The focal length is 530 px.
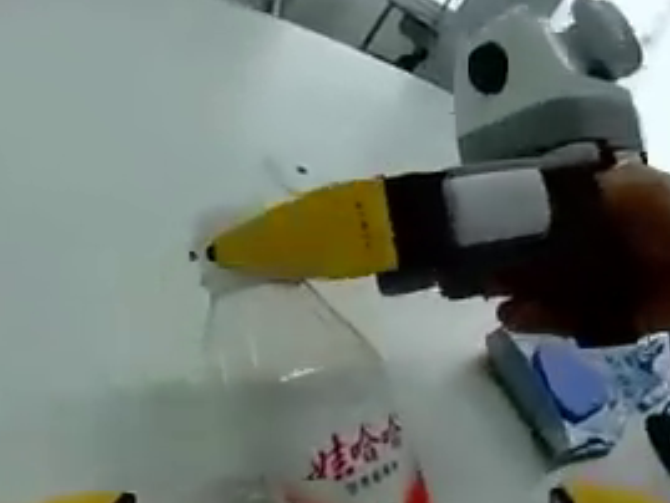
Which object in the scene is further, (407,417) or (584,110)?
(407,417)

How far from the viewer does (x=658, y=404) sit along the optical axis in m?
0.495

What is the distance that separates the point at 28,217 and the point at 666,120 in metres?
2.800

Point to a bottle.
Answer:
[335, 484]

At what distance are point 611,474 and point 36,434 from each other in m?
0.388

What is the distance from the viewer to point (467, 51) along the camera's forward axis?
221 millimetres

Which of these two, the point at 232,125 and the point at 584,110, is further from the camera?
the point at 232,125

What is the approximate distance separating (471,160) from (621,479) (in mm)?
299

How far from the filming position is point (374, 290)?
1.209 feet

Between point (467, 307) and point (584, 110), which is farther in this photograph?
point (467, 307)

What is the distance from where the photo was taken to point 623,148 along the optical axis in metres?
0.197

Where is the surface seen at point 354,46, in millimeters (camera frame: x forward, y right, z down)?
(3605, 140, -1491)

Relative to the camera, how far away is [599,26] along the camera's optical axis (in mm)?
186

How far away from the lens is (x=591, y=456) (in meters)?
0.347

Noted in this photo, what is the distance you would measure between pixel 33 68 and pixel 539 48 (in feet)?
1.214

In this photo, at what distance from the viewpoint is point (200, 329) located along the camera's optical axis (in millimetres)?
253

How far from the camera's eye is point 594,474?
0.332 metres

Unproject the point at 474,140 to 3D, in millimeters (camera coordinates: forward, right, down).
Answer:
(227, 62, -50)
